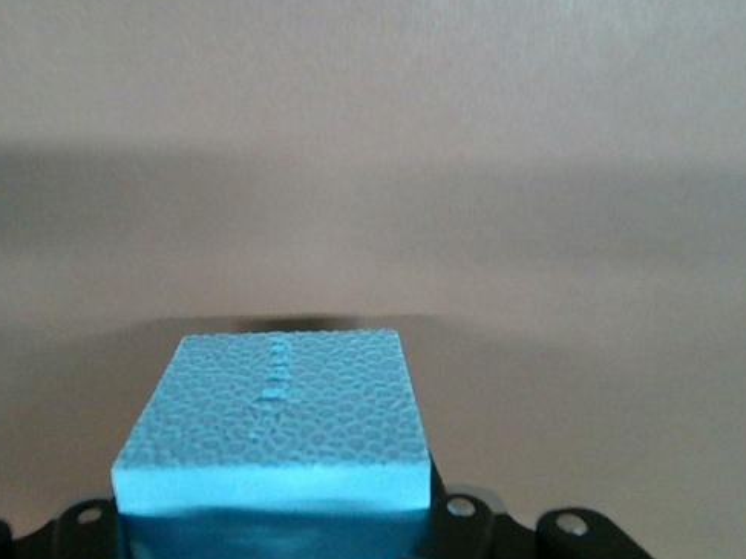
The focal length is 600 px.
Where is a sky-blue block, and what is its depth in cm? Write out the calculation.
Position in the image: (287, 421)
Edge pixels: (136, 425), (421, 421)
Apparent size = √((421 − 136)² + (425 − 421)²) = 285 px
Physical size ≈ 5.6 cm
Depth = focal length × physical size ÷ apparent size = 600 × 5.6 ÷ 285 = 11.8 cm
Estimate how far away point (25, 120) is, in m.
0.167
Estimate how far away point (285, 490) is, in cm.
10.2
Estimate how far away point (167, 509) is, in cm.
10.5
